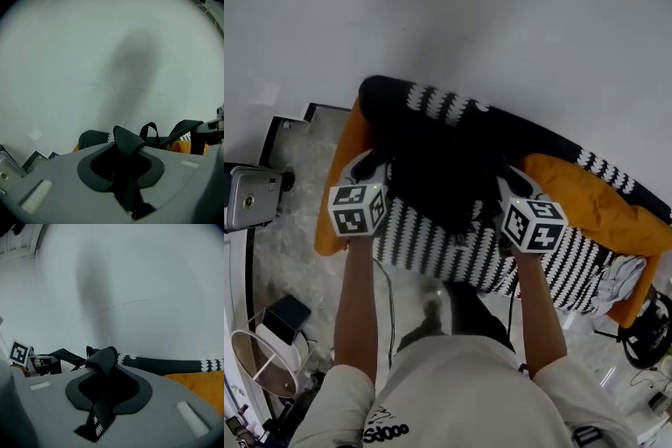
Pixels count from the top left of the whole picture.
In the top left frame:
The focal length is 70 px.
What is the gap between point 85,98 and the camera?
0.364 m

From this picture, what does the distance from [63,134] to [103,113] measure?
423mm

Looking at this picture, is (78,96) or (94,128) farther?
(94,128)

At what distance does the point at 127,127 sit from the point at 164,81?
35.4cm

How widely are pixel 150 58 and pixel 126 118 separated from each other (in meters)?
0.362

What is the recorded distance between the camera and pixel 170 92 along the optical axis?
29.5 centimetres

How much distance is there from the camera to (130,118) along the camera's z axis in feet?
1.250

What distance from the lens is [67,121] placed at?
0.439 metres

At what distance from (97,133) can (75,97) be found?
262 millimetres

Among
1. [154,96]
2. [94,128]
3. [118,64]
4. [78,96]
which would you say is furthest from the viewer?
[94,128]

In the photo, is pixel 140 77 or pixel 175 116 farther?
pixel 175 116

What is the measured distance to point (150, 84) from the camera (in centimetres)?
29.9

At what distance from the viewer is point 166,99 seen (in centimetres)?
31.5

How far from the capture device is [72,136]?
1.603 feet

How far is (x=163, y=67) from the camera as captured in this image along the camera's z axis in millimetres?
252

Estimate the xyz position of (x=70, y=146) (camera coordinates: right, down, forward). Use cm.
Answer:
(-39.2, 32.0, 54.6)

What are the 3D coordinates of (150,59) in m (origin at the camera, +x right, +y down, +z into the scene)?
(0.188, -0.276, 0.250)
